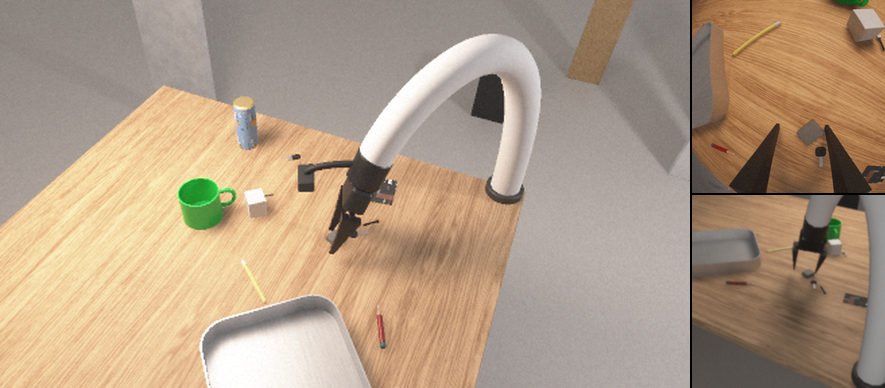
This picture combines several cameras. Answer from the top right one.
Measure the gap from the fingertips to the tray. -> 30.9 cm
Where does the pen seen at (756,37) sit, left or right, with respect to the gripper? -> left
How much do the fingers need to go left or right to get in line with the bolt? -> right: 14.3 cm
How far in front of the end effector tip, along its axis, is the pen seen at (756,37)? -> 7.1 cm
